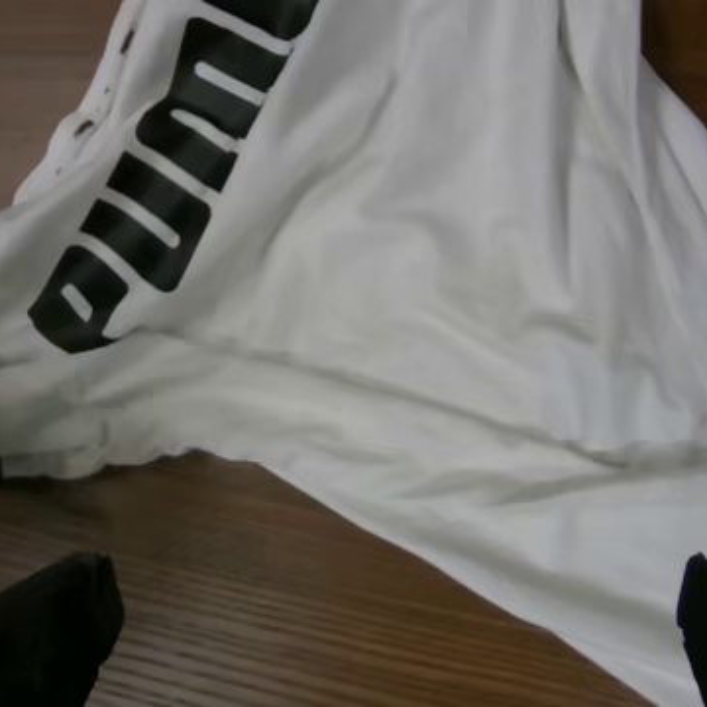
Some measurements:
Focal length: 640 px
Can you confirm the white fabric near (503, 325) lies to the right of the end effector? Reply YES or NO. YES.
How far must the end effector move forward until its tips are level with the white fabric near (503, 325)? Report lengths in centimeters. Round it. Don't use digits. Twenty-three centimetres.
